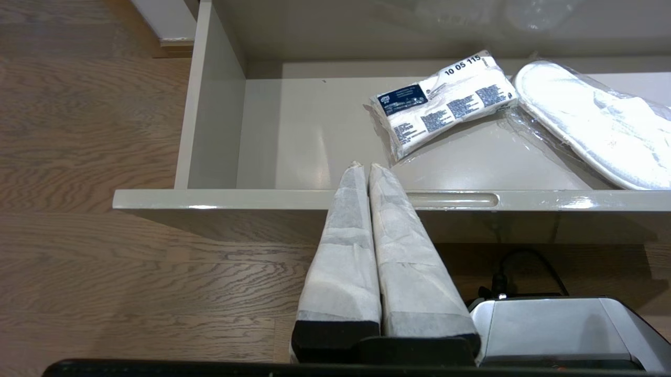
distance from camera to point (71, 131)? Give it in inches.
40.5 inches
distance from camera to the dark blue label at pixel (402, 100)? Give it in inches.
20.6 inches
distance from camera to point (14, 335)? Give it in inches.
35.6 inches
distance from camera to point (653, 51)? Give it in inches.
21.6 inches
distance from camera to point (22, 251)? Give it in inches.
37.3 inches
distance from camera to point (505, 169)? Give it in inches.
20.6 inches
